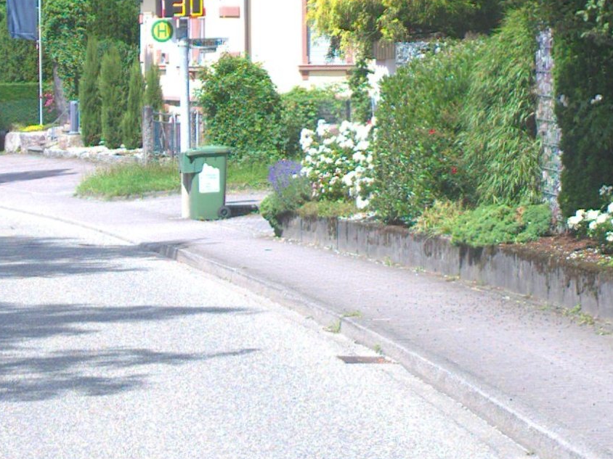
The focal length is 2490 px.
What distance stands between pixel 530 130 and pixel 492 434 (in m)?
8.86

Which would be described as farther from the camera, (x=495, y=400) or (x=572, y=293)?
(x=572, y=293)

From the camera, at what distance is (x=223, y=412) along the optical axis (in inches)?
521

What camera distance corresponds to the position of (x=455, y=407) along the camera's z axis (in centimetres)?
1363

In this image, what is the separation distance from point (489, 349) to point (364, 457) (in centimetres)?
406

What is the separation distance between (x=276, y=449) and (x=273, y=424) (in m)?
0.94

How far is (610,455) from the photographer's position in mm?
10887

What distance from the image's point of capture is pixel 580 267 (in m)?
17.9

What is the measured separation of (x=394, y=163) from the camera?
84.5ft

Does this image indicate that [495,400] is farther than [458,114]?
No

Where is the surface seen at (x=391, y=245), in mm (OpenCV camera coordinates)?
(849, 160, 25151)

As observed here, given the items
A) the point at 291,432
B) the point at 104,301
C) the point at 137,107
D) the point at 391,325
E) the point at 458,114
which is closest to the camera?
the point at 291,432

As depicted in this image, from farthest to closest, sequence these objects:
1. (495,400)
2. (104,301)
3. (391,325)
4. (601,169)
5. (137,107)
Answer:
(137,107) → (104,301) → (601,169) → (391,325) → (495,400)

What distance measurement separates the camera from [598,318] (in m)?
17.1

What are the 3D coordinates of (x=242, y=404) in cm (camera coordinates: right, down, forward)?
(-35, 95, 1367)

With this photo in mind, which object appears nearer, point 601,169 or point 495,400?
point 495,400

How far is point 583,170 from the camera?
20304 mm

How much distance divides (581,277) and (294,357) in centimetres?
262

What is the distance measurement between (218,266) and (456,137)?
477 cm

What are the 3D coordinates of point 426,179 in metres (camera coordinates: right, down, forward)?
(1.16, -0.48, 24.07)

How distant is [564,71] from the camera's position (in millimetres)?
20908

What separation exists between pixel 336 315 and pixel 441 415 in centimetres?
611

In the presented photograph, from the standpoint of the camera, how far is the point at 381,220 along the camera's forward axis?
1033 inches
